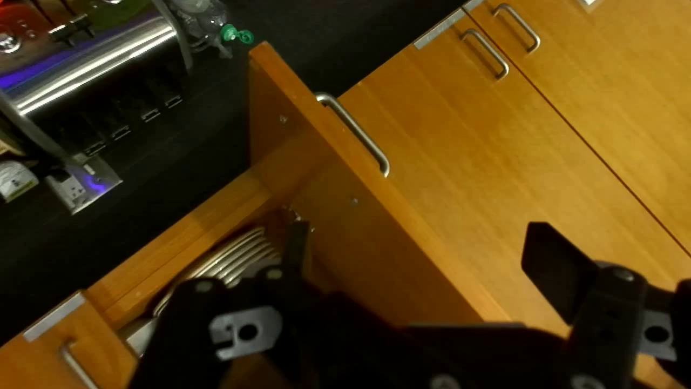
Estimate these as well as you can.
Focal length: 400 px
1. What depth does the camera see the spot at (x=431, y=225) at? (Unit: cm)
The camera is 62.1 cm from the spot at (x=431, y=225).
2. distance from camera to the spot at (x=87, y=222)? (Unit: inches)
Depth: 34.2 in.
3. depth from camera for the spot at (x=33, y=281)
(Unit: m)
0.822 m from the camera.
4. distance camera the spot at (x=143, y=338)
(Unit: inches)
23.8 in from the camera.
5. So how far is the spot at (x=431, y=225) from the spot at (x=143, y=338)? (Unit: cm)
The distance is about 47.5 cm.
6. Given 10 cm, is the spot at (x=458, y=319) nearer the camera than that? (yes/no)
No.
